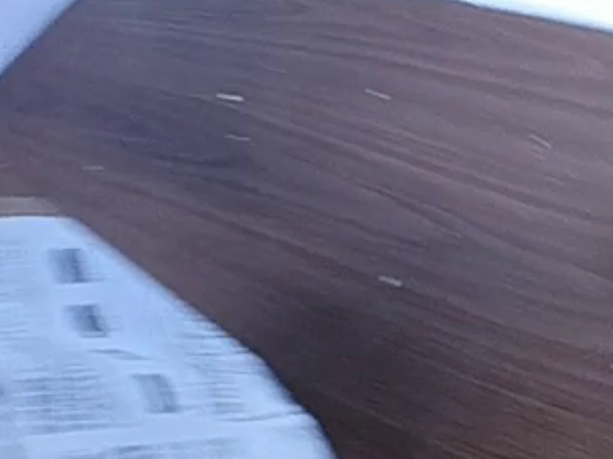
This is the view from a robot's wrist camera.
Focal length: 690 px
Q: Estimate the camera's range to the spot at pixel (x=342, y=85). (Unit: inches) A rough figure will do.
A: 23 inches
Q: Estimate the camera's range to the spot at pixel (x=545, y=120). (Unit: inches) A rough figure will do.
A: 19 inches
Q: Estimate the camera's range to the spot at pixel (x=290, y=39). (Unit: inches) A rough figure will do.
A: 25 inches
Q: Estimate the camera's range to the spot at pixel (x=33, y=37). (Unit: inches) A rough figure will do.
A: 31 inches
